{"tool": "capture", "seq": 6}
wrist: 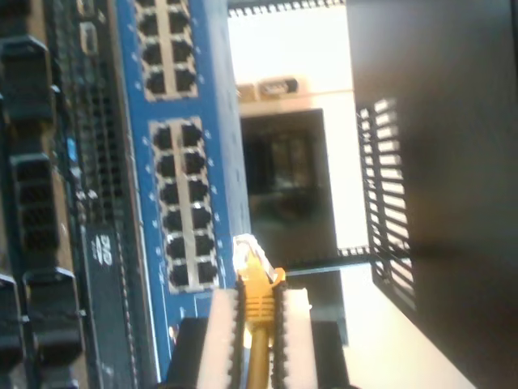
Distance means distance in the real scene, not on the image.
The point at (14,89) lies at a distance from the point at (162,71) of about 69 mm.
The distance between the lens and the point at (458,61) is 335 mm.
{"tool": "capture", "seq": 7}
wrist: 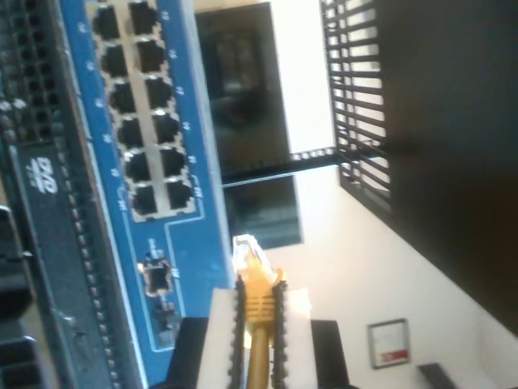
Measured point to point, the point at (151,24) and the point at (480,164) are 208 mm apart.
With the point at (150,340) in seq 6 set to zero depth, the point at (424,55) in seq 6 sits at 153 mm.
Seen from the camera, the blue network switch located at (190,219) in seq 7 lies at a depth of 210 mm.
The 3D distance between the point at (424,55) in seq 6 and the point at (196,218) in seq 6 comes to 251 mm.
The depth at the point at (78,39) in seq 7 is 187 mm.
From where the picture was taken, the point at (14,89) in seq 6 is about 236 mm away.
